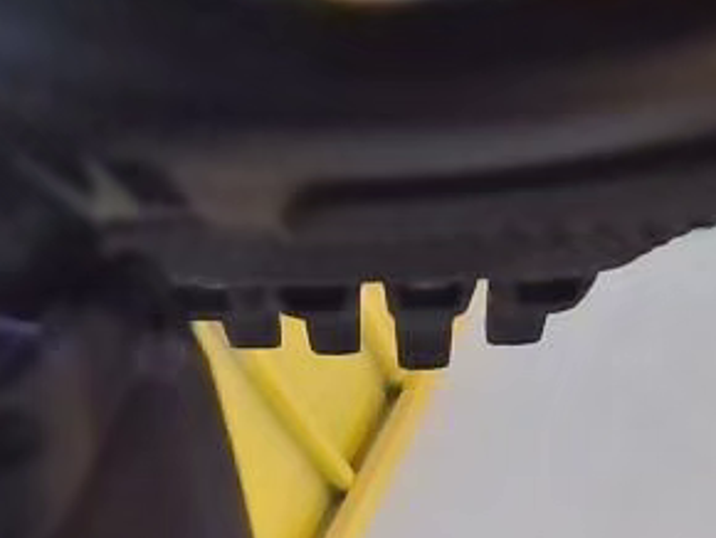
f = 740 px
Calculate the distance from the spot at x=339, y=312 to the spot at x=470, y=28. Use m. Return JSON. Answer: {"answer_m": 0.076}
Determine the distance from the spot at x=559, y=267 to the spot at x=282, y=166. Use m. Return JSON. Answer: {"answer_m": 0.034}
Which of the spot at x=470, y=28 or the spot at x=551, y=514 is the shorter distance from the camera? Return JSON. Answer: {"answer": "spot at x=470, y=28"}
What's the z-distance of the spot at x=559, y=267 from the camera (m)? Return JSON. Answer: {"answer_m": 0.079}
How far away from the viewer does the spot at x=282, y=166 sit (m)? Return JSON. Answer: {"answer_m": 0.059}
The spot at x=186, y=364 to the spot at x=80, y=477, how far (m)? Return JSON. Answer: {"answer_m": 0.015}
